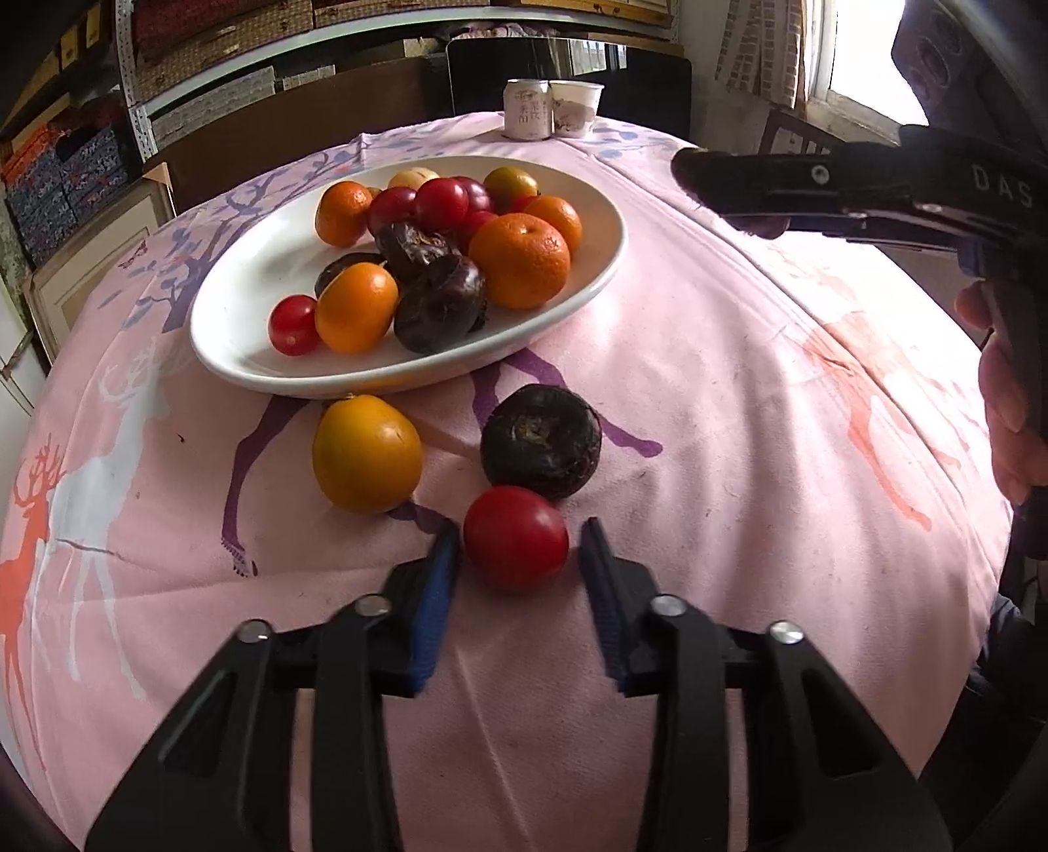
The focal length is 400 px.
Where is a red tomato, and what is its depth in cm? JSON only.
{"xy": [515, 537], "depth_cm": 10.7}
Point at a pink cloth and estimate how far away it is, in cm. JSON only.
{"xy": [794, 463], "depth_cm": 13.9}
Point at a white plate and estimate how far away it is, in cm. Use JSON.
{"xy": [278, 258], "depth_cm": 22.6}
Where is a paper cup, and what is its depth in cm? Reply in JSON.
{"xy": [576, 99], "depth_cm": 39.5}
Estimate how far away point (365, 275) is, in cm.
15.2
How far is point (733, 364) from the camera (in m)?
0.176
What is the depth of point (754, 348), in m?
0.182
